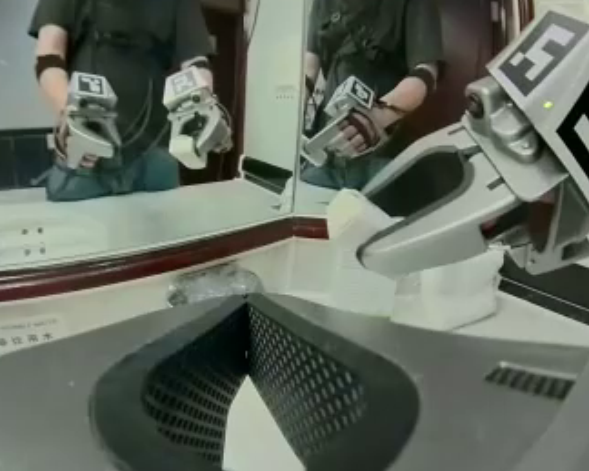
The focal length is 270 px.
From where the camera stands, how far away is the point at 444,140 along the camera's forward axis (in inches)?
7.48

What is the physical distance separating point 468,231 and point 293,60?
0.73m

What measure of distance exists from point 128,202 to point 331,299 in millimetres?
649

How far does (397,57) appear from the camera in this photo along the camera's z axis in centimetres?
72.0

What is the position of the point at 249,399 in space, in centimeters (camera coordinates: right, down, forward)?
(-4.2, 18.1, 29.3)

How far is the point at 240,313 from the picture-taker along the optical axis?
0.350ft

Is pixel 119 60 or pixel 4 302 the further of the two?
pixel 119 60

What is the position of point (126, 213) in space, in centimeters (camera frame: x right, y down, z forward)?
(-45.1, -4.0, 65.8)

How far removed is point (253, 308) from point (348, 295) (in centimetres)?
31.9

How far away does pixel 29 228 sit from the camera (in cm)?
52.1

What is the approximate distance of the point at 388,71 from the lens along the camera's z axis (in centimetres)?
75.9

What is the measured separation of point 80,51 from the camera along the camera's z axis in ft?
1.58

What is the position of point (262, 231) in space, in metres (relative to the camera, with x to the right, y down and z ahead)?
(-0.043, -0.004, 0.379)

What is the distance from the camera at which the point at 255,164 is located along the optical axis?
3.066 feet

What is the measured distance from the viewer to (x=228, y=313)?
10.0 cm

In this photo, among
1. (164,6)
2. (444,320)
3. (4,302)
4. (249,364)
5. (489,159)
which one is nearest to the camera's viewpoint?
(249,364)

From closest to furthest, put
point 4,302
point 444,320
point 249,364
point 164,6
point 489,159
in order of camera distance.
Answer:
point 249,364 → point 489,159 → point 4,302 → point 444,320 → point 164,6

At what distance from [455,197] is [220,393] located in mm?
152

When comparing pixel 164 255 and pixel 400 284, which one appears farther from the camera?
pixel 400 284

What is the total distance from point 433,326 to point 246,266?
0.957ft

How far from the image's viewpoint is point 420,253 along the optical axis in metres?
0.16

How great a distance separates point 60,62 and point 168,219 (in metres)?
0.51

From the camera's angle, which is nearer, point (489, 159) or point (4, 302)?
point (489, 159)
